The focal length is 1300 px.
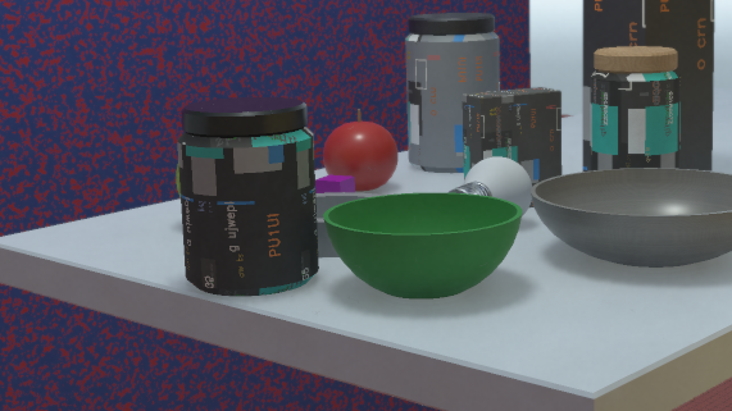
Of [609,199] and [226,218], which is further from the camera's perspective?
[609,199]

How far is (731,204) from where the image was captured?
87.3 centimetres

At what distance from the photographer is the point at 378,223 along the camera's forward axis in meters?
0.825

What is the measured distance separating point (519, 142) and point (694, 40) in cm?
18.4

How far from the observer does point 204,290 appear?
0.791m

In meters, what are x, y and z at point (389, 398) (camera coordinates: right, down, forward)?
(0.031, 0.260, 1.758)

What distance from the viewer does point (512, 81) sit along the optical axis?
1.873 meters

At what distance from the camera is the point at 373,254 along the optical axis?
2.410ft

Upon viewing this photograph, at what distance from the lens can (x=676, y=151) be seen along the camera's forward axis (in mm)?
972

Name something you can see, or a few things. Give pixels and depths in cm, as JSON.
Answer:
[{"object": "jar", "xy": [635, 108], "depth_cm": 95.2}, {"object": "bowl", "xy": [427, 254], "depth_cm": 72.5}]

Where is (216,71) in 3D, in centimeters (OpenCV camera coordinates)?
(-16.9, -15.2, 147.4)

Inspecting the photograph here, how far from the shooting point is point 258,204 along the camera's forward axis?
76.6 centimetres

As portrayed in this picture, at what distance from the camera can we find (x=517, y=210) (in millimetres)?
773

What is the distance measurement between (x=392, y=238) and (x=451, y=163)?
0.428 meters

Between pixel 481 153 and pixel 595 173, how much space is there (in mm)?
100

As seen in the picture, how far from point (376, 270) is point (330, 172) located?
33.7 cm
